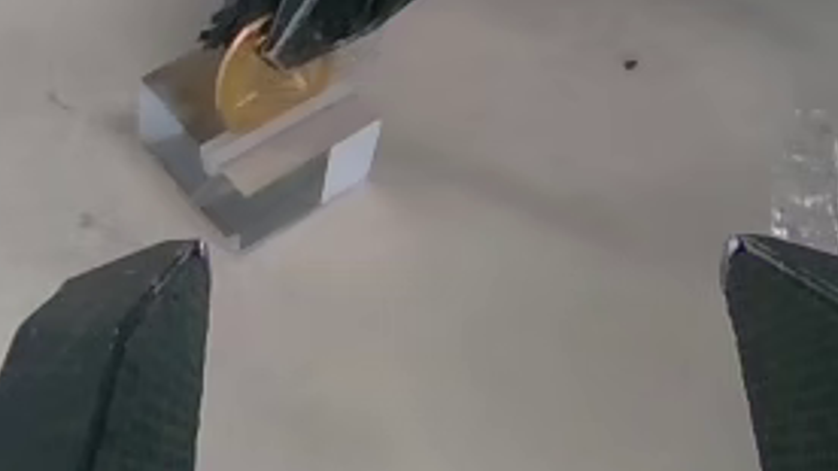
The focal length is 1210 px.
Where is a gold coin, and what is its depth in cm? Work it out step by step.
Pixel: (253, 86)
Opposite edges: (230, 46), (292, 109)
Apparent size = √((292 − 230)² + (109 − 46)²) = 88 px
True size ≈ 1.4 cm
Distance from the camera = focal length × true size ÷ apparent size = 1210 × 1.4 ÷ 88 = 19.2 cm
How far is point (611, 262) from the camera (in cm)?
19.8
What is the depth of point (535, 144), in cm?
21.0
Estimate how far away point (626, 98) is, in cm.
22.0
